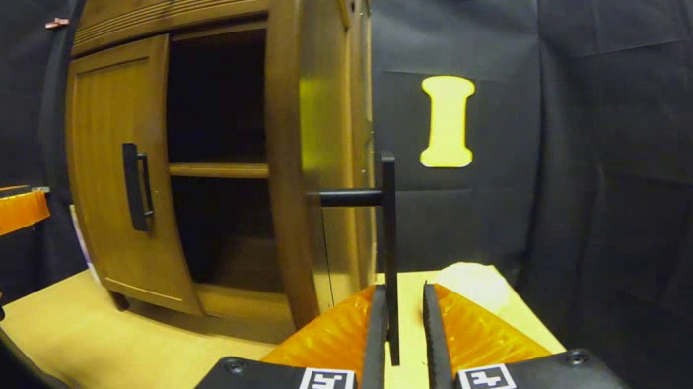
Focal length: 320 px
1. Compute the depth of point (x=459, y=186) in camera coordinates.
Depth: 97.2 cm.
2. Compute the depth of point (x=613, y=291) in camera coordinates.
Depth: 60.3 cm.
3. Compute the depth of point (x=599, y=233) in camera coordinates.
Depth: 67.8 cm.
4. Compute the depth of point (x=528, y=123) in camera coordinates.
Depth: 89.8 cm.
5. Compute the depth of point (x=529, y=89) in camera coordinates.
Depth: 86.5 cm.
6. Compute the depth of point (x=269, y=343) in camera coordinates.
Depth: 54.6 cm.
